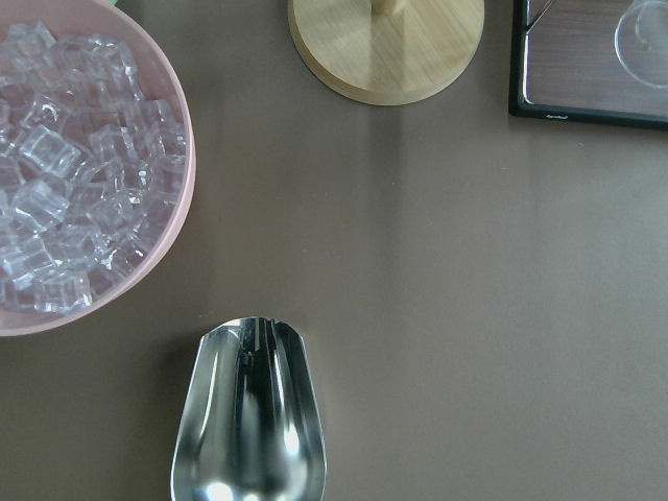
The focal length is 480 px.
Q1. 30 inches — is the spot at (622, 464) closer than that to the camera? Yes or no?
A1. yes

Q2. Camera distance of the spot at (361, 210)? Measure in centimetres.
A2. 36.2 centimetres from the camera.

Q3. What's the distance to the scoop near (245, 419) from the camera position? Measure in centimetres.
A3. The scoop near (245, 419) sits about 31.8 centimetres away.

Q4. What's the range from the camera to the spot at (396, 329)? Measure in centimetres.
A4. 35.4 centimetres from the camera.

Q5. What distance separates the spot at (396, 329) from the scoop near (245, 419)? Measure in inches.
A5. Estimated: 4.8 inches.

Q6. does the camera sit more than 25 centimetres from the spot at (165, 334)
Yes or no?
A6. yes

